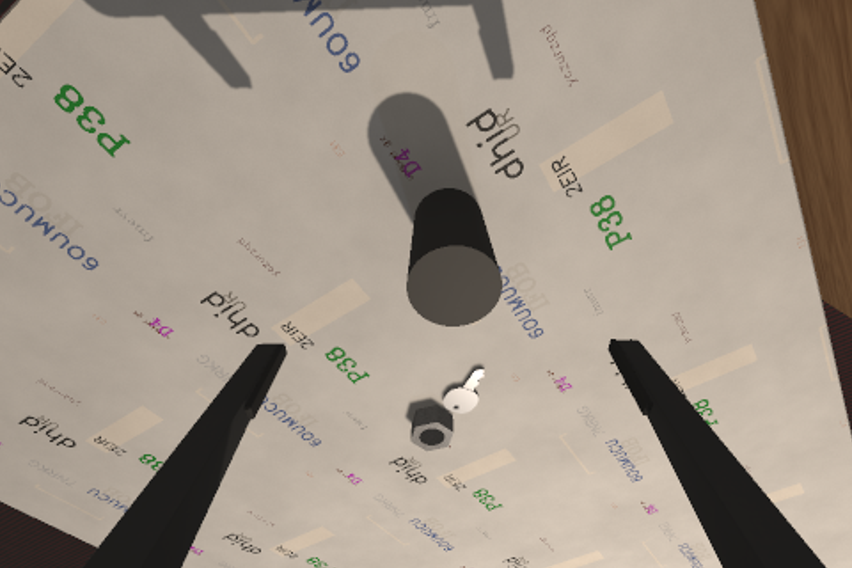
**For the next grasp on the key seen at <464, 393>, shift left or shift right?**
My answer: right.

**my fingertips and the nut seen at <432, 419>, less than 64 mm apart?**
no

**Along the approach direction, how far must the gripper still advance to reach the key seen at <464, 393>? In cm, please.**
The key seen at <464, 393> is 8.7 cm ahead.

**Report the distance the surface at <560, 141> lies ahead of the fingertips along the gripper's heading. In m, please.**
The surface at <560, 141>: 0.096 m.

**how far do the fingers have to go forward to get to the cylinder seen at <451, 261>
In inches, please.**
Roughly 1.2 in ahead of the tips.

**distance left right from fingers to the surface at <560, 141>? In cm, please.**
That's 5.3 cm right.

